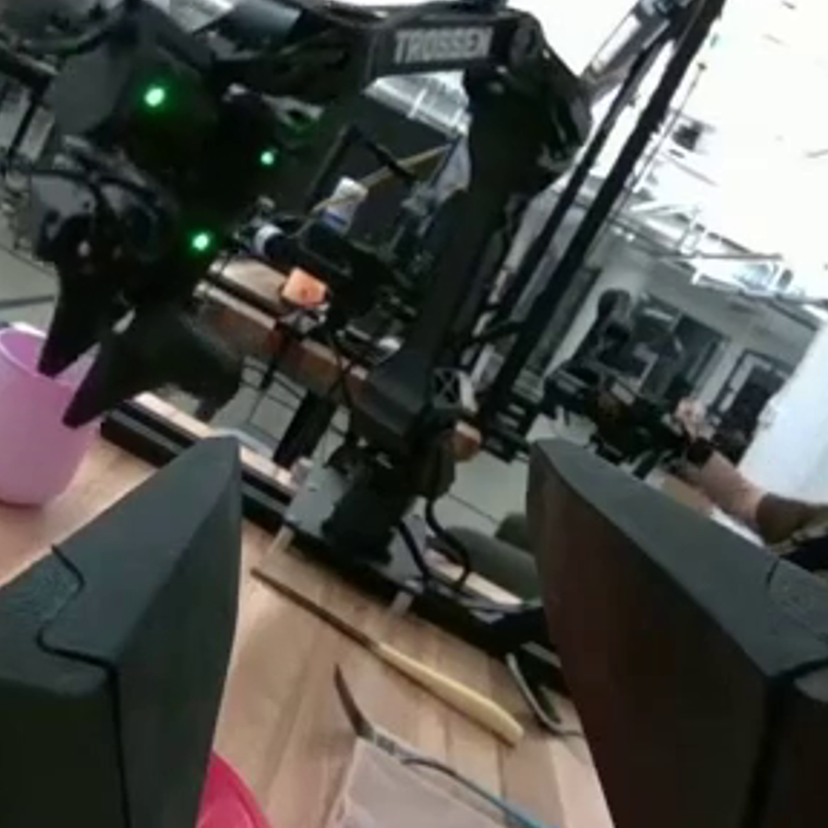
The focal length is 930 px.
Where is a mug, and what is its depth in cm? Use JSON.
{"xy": [15, 449], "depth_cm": 58.2}
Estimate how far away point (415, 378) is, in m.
0.738
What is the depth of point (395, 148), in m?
3.316
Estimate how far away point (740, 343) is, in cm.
490.0
